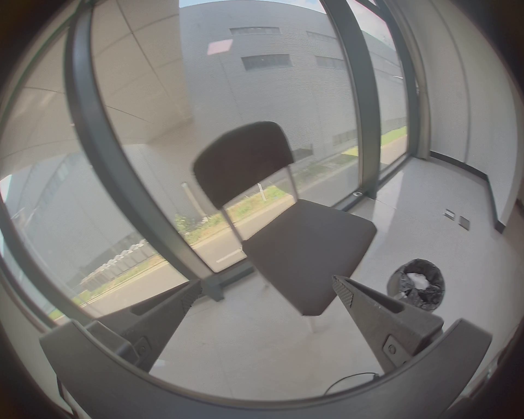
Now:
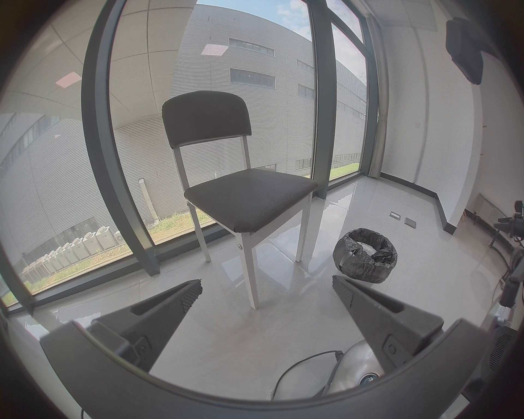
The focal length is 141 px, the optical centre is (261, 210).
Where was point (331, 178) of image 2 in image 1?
[381, 169]
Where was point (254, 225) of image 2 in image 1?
[318, 310]
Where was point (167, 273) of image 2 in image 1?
[230, 298]
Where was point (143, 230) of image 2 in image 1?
[203, 265]
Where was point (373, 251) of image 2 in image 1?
[426, 284]
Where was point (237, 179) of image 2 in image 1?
[291, 227]
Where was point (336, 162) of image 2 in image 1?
[383, 150]
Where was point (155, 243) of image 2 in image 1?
[215, 270]
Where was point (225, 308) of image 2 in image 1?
[285, 331]
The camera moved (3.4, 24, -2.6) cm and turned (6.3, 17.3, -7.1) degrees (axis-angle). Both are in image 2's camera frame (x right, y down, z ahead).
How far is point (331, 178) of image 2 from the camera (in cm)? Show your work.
Same point in image 1: (381, 169)
Lens distortion: too large to triangulate
Estimated depth ≈ 156.0 cm
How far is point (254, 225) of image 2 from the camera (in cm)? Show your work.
Same point in image 1: (318, 310)
Lens distortion: too large to triangulate
Estimated depth ≈ 29.2 cm
